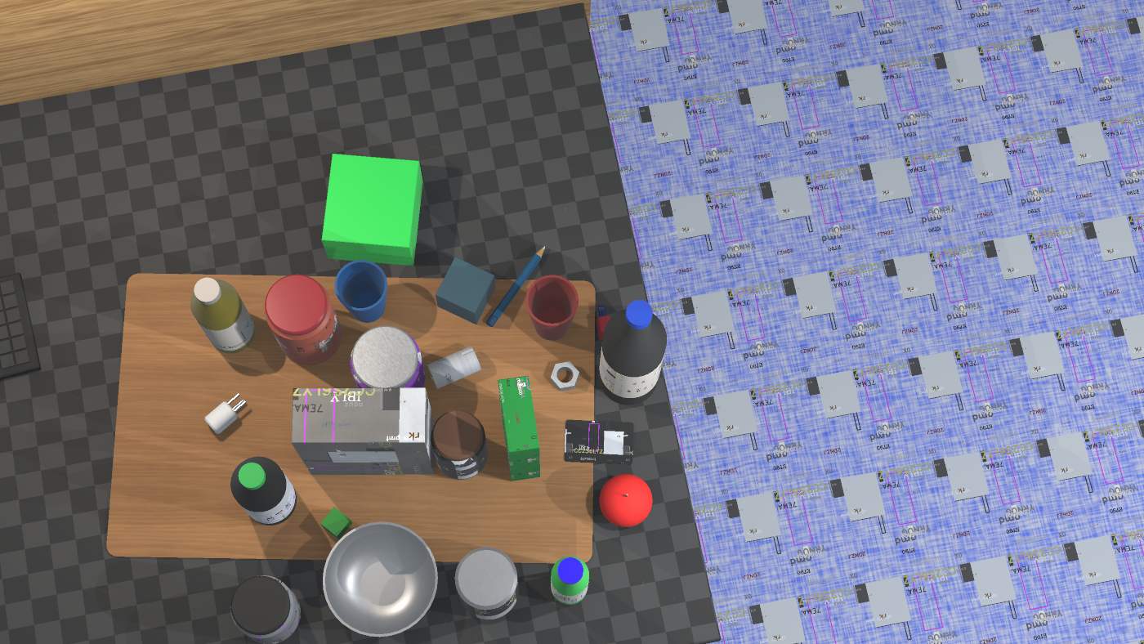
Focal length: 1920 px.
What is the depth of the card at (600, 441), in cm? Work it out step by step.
Real size ≈ 8.5 cm
Opposite edges: (564, 440), (632, 443)
Size in the image = √((632 - 564)² + (443 - 440)²) = 68 px
Depth = focal length · real size / size in the image = 1920 · 8.5 / 68 = 240.0 cm
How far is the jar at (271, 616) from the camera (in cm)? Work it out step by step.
Real size ≈ 8.9 cm
Opposite edges: (239, 584), (290, 635)
Size in the image = √((290 - 239)² + (635 - 584)²) = 72 px
Depth = focal length · real size / size in the image = 1920 · 8.9 / 72 = 237.3 cm
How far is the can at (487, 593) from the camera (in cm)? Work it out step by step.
Real size ≈ 8.5 cm
Opposite edges: (487, 547), (487, 619)
Size in the image = 619 - 547 = 72 px
Depth = focal length · real size / size in the image = 1920 · 8.5 / 72 = 226.7 cm
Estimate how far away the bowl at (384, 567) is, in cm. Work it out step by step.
Real size ≈ 13.8 cm
Opposite edges: (354, 630), (405, 527)
Size in the image = √((405 - 354)² + (630 - 527)²) = 115 px
Depth = focal length · real size / size in the image = 1920 · 13.8 / 115 = 230.4 cm
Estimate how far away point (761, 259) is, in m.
3.192
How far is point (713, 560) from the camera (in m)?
3.058
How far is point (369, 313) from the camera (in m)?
2.398
